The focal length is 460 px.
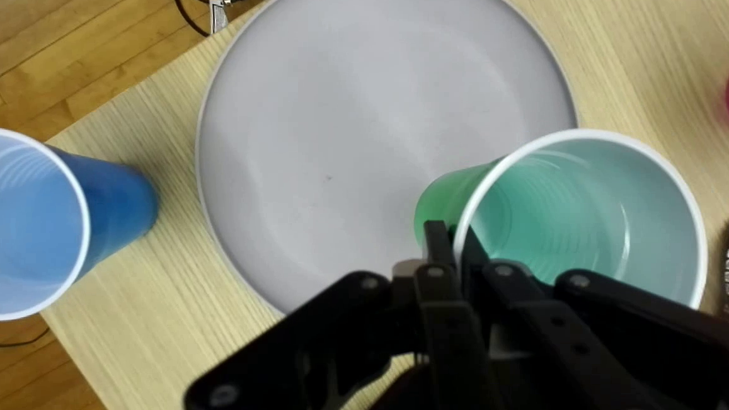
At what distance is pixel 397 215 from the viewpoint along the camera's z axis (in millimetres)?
334

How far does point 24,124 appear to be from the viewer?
1.036m

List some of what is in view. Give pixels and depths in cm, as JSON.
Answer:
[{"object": "plate", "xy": [334, 139], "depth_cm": 32.9}, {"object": "green cup", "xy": [560, 201], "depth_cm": 23.4}]

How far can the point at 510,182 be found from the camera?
258 millimetres

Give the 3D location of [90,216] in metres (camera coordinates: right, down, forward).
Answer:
(-0.130, 0.006, 0.218)

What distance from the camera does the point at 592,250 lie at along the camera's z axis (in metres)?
0.219

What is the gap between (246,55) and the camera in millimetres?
316

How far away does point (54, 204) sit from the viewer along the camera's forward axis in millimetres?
282

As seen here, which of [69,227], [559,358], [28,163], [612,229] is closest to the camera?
[559,358]

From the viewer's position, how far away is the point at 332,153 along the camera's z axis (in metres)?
0.330

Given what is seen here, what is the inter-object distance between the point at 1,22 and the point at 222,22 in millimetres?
525

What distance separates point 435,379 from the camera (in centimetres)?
8.0

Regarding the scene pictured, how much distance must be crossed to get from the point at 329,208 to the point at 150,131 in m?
0.139

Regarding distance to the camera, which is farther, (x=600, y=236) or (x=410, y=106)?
(x=410, y=106)

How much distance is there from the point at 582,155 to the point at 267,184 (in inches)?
8.31

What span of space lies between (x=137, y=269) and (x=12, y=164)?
12.8 centimetres

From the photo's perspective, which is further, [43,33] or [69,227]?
[43,33]

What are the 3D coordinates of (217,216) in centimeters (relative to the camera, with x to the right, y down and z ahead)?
(-10.4, 0.8, 32.5)
